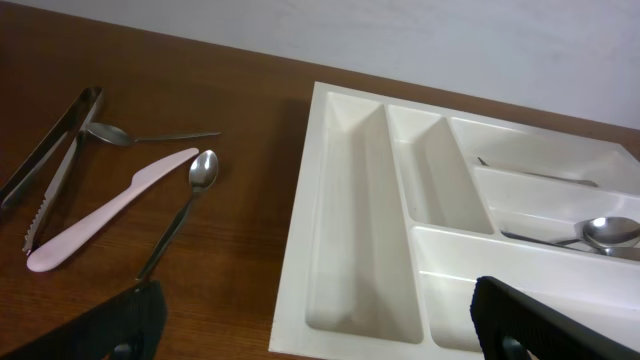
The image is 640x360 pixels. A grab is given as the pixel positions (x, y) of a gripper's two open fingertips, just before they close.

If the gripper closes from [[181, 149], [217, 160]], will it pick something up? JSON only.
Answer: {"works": false, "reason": "slips"}

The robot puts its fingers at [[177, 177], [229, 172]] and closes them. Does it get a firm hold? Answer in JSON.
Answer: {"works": true}

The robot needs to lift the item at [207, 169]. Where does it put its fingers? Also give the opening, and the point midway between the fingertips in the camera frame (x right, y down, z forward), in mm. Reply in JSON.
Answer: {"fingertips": [[184, 168], [225, 181]], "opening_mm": 44, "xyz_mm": [-114, -6, 317]}

